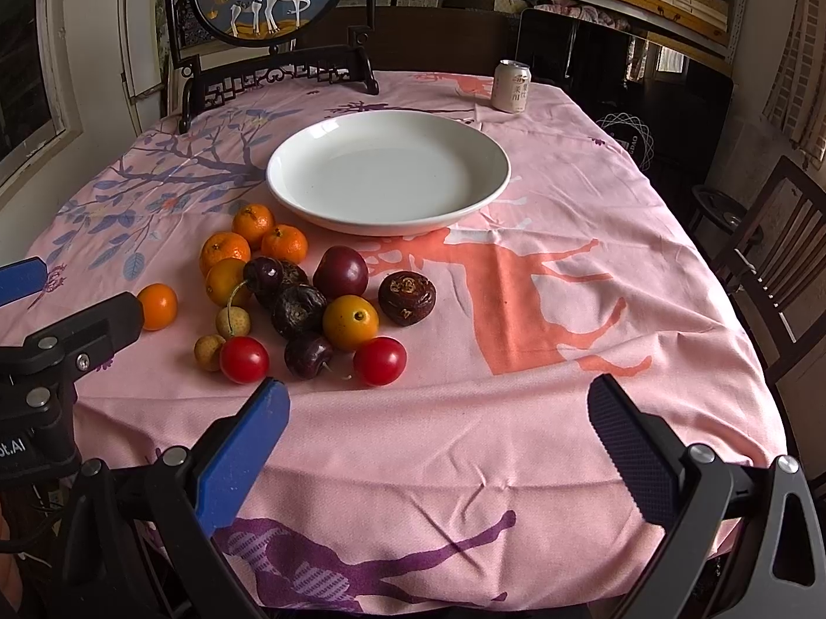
Would it be incorrect to say the can at (511, 78) sits farther from the lens than the dark wrinkled fruit at (407, 294)?
no
If pixel size alone were used to judge real size, would that method underestimate or overestimate the can at (511, 78) relative to the orange at (160, 302)?
underestimate
Would a gripper nudging the orange at (160, 302) straight to the image's vertical midline push it left or right?
right
If the dark wrinkled fruit at (407, 294) drifted to the right in the image and the orange at (160, 302) didn't move, would the two get closer horizontally?
no
